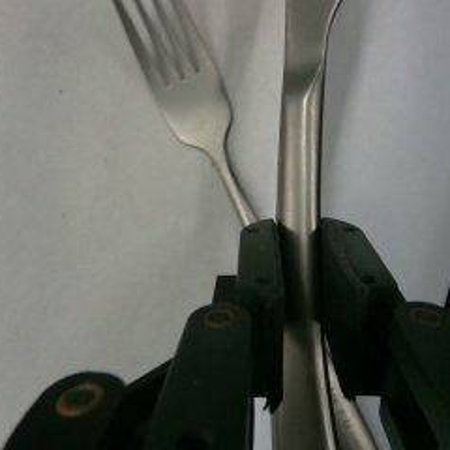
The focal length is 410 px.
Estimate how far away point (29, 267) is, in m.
0.15
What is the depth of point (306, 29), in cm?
9.6
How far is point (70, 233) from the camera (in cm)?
14.7
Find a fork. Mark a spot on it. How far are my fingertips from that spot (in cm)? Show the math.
Where the fingertips would meet: pixel (298, 252), depth: about 11.4 cm
Fork: pixel (186, 83), depth: about 14.6 cm
Forward = object depth - fingertip depth = 14.6 - 11.4 = 3.2 cm
Right of the fingertips: about -3.7 cm
Down from the fingertips: about -5.8 cm
Total distance = sqrt(forward^2 + right^2 + down^2) = sqrt(3.2^2 + (-3.7)^2 + (-5.8)^2) = 7.6 cm
